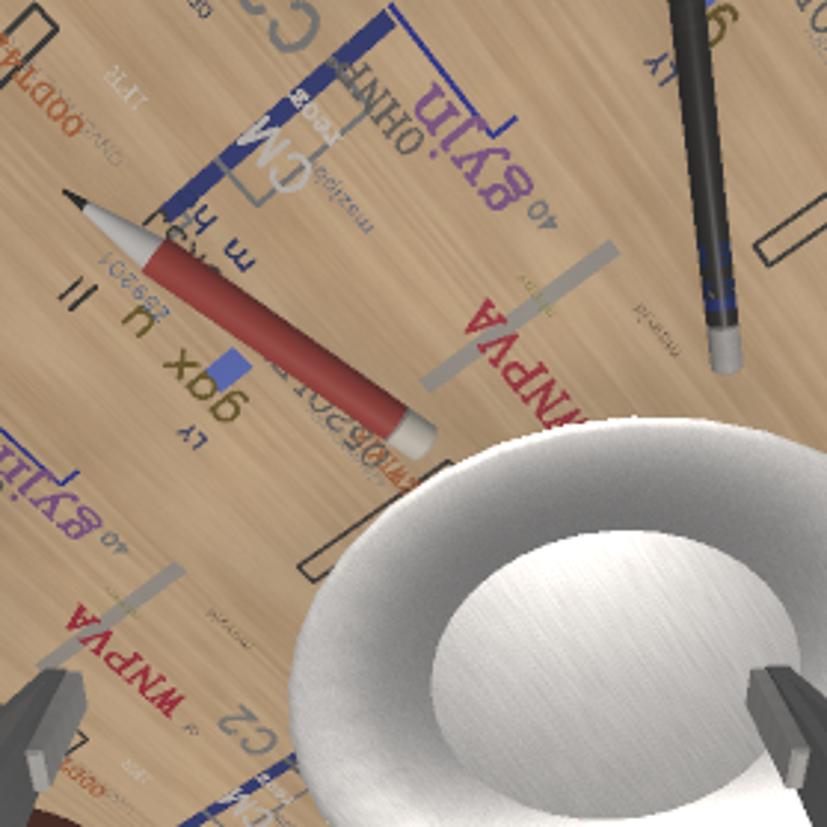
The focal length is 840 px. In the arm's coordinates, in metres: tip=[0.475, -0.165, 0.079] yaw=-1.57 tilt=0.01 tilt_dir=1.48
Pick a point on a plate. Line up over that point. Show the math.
Plate: pixel (615, 659)
Going straight down, the gripper lands at: (417, 369)
Gap right in the picture ≈ 0.059 m
Gap up in the picture ≈ -0.093 m
Picture right, in the arm's axes = (cos(yaw), sin(yaw)) = (cos(-1.57), sin(-1.57)) = (0.001, -1.000)
Picture up, in the arm's axes = (-sin(yaw), cos(yaw)) = (1.000, 0.001)
Move = gap right · picture right + gap up · picture up = 0.059 · (0.001, -1.000) + (-0.093) · (1.000, 0.001) = (-0.093, -0.059) m
Target = tip + move = (0.475, -0.165) + (-0.093, -0.059) = (0.382, -0.224) m
Distance to move = √((-0.093)² + (-0.059)²) = 0.110 m
Already lined up (within 0.02 m)? 0.110 ≥ 0.02, so no
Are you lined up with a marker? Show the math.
Marker: pixel (265, 333)
Going straight down, the gripper lands at: (417, 369)
Gap right in the picture ≈ -0.038 m
Gap up in the picture ≈ 0.015 m
Picture right, in the arm's axes = (cos(yaw), sin(yaw)) = (cos(-1.57), sin(-1.57)) = (0.001, -1.000)
Picture up, in the arm's axes = (-sin(yaw), cos(yaw)) = (1.000, 0.001)
Move = gap right · picture right + gap up · picture up = -0.038 · (0.001, -1.000) + 0.015 · (1.000, 0.001) = (0.015, 0.038) m
Target = tip + move = (0.475, -0.165) + (0.015, 0.038) = (0.490, -0.127) m
Distance to move = √(0.015² + 0.038²) = 0.041 m
Lined up (within 0.02 m)? 0.041 ≥ 0.02, so no
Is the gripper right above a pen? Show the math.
Pen: pixel (695, 75)
Going straight down, the gripper lands at: (417, 369)
Gap right in the picture ≈ 0.064 m
Gap up in the picture ≈ 0.076 m
Picture right, in the arm's axes = (cos(yaw), sin(yaw)) = (cos(-1.57), sin(-1.57)) = (0.001, -1.000)
Picture up, in the arm's axes = (-sin(yaw), cos(yaw)) = (1.000, 0.001)
Move = gap right · picture right + gap up · picture up = 0.064 · (0.001, -1.000) + 0.076 · (1.000, 0.001) = (0.076, -0.064) m
Target = tip + move = (0.475, -0.165) + (0.076, -0.064) = (0.551, -0.229) m
Distance to move = √(0.076² + (-0.064)²) = 0.099 m
Lined up (within 0.02 m)? 0.099 ≥ 0.02, so no
